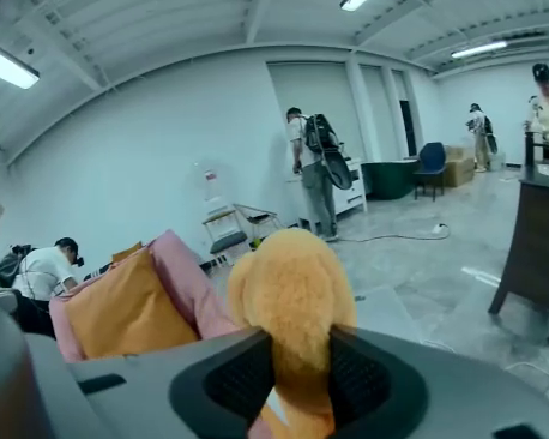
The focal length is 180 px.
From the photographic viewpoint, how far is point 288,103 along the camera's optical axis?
2439mm

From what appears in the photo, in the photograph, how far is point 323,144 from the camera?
5.566 feet

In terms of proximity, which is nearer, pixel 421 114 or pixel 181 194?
pixel 181 194

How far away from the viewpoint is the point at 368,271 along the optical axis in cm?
126.9

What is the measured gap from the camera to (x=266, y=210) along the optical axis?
8.138 ft

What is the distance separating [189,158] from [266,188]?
3.393ft

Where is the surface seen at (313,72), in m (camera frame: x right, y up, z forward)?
(0.556, 2.410, 2.471)

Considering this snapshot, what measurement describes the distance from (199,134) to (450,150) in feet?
12.47

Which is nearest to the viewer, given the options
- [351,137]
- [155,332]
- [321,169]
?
[155,332]

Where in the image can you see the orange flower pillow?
(288,290)

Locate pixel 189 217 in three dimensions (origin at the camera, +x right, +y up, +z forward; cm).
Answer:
(-106.1, 3.2, 220.1)

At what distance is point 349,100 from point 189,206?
3099 mm

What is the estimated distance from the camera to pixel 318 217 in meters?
2.08

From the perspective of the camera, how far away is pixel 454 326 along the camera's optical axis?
22.14 inches

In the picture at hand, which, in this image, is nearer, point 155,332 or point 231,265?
point 155,332

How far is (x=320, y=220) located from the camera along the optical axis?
204.1 cm

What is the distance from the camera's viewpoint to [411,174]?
240.6 cm

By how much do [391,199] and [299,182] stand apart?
1.62 m
